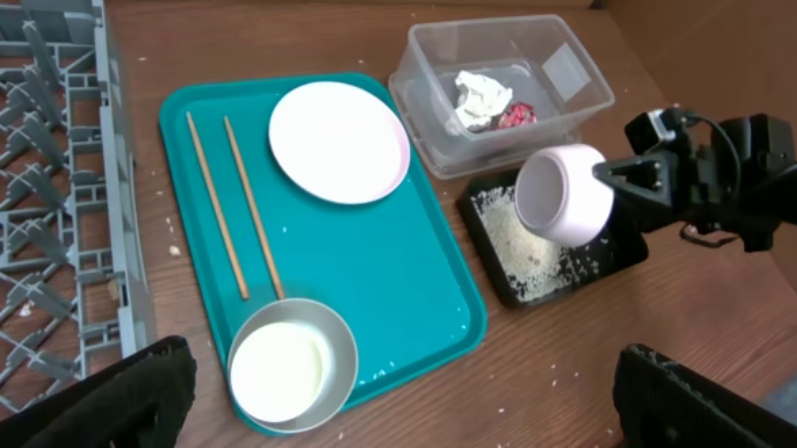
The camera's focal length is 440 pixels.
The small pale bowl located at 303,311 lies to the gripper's left.
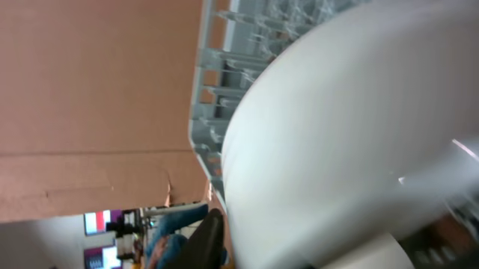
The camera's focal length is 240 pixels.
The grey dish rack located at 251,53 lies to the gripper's right.
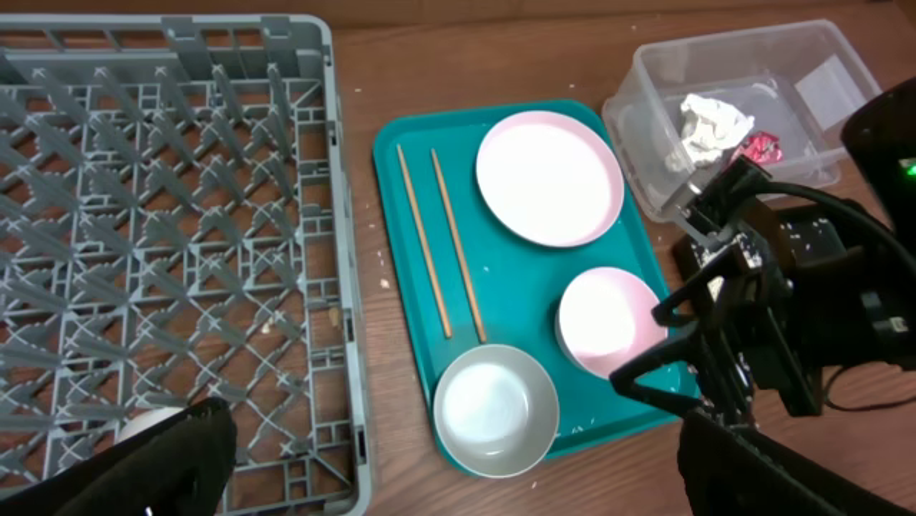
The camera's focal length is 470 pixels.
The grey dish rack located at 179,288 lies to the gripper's left.
